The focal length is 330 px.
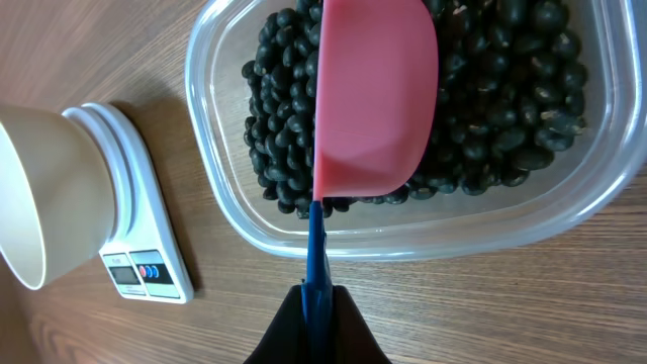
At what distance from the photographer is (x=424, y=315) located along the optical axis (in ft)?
0.641

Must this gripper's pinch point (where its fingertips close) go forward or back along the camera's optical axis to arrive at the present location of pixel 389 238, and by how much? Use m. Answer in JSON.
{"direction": "forward", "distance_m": 0.022}

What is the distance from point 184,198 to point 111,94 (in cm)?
14.6

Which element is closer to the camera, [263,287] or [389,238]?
[389,238]

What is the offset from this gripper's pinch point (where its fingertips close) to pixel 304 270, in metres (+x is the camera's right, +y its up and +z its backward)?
(-0.011, -0.031, -0.148)

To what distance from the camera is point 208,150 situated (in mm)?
159

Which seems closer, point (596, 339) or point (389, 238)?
point (389, 238)

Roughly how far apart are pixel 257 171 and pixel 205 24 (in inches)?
2.71

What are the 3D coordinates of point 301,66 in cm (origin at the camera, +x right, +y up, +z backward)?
(-0.8, 4.8, -13.6)

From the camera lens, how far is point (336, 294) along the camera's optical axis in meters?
0.083

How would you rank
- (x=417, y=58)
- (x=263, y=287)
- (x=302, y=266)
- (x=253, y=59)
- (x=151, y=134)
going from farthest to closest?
(x=151, y=134) → (x=263, y=287) → (x=302, y=266) → (x=253, y=59) → (x=417, y=58)

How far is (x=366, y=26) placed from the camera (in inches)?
3.92

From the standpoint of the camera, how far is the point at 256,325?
290mm

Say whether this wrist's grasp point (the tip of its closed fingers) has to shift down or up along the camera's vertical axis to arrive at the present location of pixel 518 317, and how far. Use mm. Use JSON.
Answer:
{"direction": "down", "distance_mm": 35}

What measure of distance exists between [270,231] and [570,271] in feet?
0.456

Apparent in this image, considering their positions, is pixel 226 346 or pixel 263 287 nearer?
pixel 263 287

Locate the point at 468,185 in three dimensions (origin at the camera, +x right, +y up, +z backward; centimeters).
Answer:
(5.5, -0.1, -12.0)

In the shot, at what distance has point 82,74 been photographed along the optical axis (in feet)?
1.208

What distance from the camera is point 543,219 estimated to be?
0.288 feet

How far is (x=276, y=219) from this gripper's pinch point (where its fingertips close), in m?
0.072

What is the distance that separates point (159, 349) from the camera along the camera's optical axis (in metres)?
0.419

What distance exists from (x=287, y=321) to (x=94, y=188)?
0.277 metres

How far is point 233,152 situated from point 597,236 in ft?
0.558

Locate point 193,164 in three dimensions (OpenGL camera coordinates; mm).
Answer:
(-112, 15, -289)

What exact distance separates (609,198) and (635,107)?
0.073 ft

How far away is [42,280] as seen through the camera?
0.266 m

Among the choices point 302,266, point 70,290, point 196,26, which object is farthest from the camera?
point 70,290
